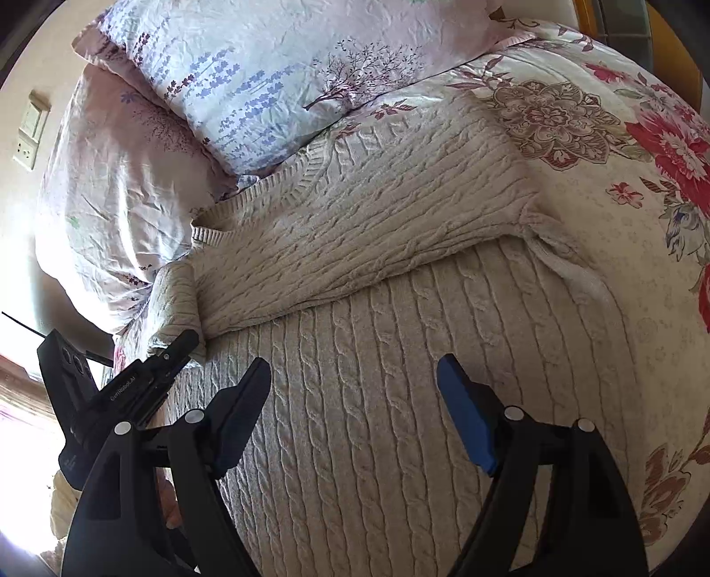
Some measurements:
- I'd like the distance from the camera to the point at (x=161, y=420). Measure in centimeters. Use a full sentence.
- The camera sees the point at (x=161, y=420) at a depth of 24.7 centimeters.
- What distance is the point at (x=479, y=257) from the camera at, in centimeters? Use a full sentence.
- The estimated depth of the point at (x=479, y=257) from the camera is 13.7 centimeters.
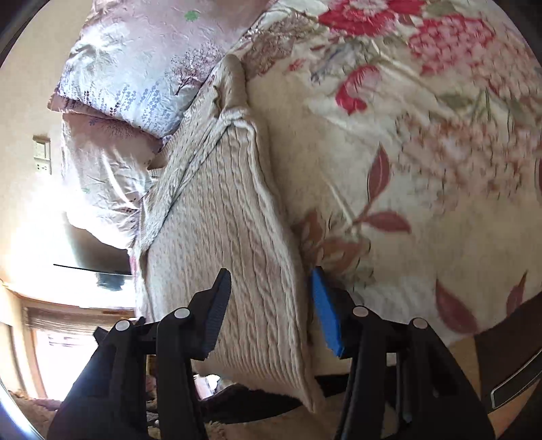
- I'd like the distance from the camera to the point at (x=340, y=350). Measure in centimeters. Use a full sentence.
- The camera sees the point at (x=340, y=350) at a depth of 6.4 centimeters.
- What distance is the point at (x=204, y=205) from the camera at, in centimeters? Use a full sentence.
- The estimated depth of the point at (x=204, y=205) from the camera is 24.2 centimeters.
